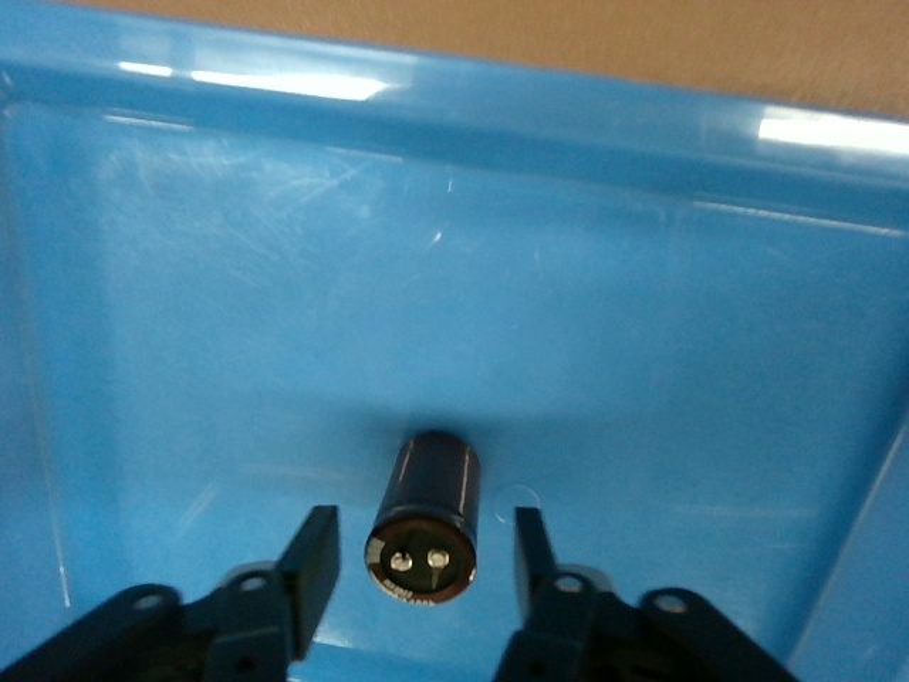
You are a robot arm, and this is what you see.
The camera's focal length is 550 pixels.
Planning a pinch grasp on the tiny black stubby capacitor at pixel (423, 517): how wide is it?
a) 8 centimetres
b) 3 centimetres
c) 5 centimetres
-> b)
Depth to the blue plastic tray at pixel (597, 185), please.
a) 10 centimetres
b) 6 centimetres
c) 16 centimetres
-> c)
